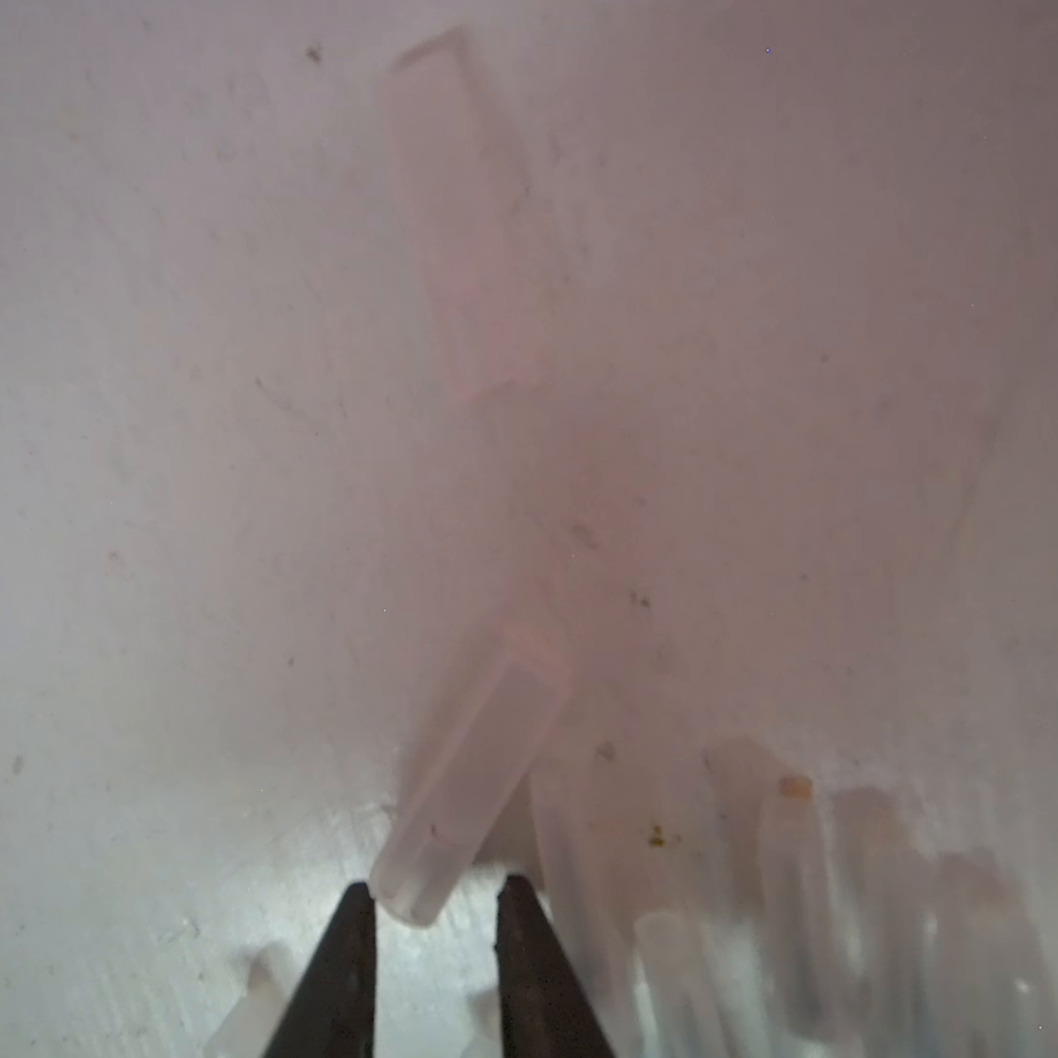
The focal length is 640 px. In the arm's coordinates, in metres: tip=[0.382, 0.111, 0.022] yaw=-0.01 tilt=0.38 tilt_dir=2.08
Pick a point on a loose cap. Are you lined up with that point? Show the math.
Loose cap: pixel (463, 772)
Spot straight below the gripper: (460, 865)
Error right in the image ≈ 0.001 m
Error up in the image ≈ 0.015 m
Image right, in the arm's axes = (cos(yaw), sin(yaw)) = (cos(-0.01), sin(-0.01)) = (1.000, -0.010)
Image up, in the arm's axes = (-sin(yaw), cos(yaw)) = (0.010, 1.000)
Move = error right · image right + error up · image up = 0.001 · (1.000, -0.010) + 0.015 · (0.010, 1.000) = (0.001, 0.015) m
New position = tip + move = (0.382, 0.111) + (0.001, 0.015) = (0.383, 0.126) m
Length of the move = √(0.001² + 0.015²) = 0.015 m
Lined up (within 0.02 m)? 0.015 < 0.02, so yes
